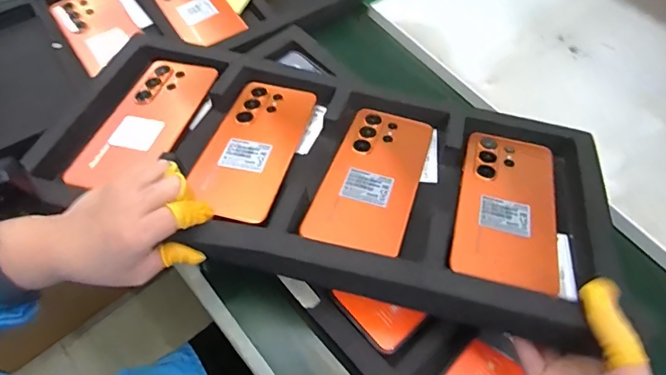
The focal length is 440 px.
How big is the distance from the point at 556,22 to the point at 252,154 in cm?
44.6

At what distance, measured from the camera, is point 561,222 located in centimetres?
37.0

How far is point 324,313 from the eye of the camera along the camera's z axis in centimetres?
38.4

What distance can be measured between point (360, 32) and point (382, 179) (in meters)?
0.27

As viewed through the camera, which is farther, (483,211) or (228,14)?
(228,14)

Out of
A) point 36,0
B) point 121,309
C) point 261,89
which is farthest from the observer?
point 121,309

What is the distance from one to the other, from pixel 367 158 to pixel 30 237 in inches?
10.55

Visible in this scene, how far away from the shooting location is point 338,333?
0.38m

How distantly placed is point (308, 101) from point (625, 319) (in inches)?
12.56

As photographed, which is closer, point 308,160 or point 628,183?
point 308,160

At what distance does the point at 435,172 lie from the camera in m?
0.41

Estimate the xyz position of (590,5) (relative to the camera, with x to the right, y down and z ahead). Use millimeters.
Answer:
(348, -245, 599)

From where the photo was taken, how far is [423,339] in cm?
37.1

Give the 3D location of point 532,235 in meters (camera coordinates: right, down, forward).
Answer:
(0.157, 0.038, 0.350)

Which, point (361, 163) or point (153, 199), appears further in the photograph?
point (361, 163)

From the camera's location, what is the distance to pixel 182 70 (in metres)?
0.47

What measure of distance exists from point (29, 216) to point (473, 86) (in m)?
0.46

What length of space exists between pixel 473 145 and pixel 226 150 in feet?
0.75

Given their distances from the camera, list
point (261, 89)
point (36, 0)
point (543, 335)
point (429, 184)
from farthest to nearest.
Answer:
point (36, 0), point (261, 89), point (429, 184), point (543, 335)

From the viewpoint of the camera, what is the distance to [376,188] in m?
0.38

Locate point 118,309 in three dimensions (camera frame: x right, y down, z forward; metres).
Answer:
(-0.537, 0.305, 1.113)

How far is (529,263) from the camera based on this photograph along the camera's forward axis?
0.33m

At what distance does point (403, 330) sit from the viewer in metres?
0.38
